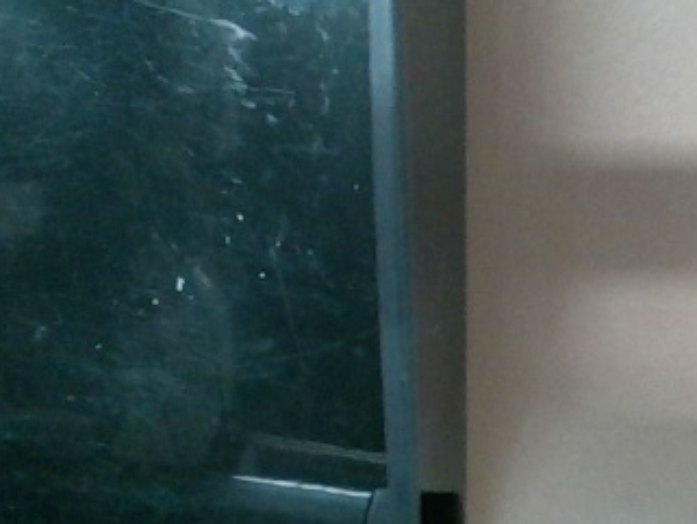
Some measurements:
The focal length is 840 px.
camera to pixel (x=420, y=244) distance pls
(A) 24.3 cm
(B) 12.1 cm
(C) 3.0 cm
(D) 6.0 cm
B
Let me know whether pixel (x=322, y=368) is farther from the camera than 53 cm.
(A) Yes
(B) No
B
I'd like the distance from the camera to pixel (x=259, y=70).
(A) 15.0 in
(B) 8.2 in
B
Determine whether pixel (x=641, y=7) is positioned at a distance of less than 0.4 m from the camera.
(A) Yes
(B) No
A
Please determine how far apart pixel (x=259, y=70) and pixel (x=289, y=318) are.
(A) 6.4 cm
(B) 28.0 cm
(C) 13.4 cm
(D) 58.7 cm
A
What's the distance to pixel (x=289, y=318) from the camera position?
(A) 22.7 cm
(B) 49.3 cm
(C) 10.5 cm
A
